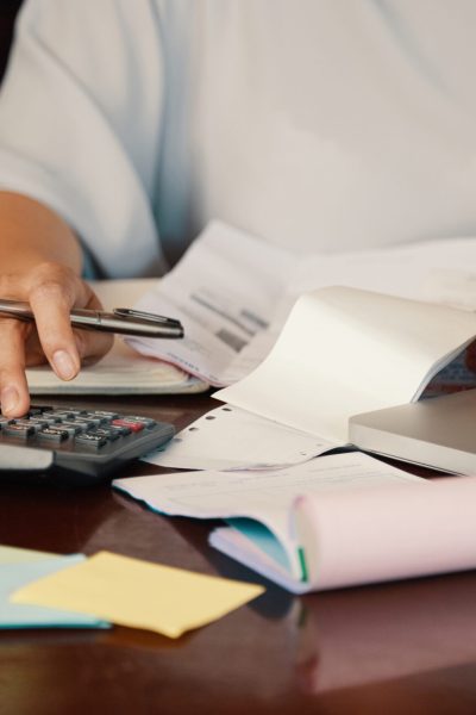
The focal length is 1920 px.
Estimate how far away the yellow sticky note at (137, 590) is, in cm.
82.2
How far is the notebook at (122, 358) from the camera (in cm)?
126.7
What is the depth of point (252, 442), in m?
1.08
